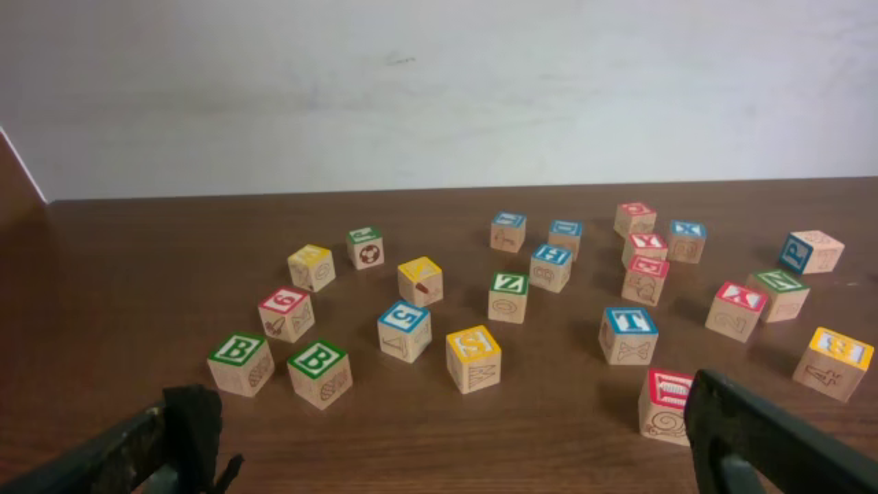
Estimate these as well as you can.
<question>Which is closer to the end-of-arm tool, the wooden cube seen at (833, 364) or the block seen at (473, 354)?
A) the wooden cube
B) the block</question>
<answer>B</answer>
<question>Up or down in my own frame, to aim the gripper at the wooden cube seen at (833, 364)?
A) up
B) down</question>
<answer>B</answer>
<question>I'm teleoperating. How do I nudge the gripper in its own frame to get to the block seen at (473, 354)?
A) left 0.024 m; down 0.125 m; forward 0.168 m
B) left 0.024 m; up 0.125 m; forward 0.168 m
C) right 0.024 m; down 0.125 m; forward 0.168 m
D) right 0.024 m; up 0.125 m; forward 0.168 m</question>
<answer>C</answer>
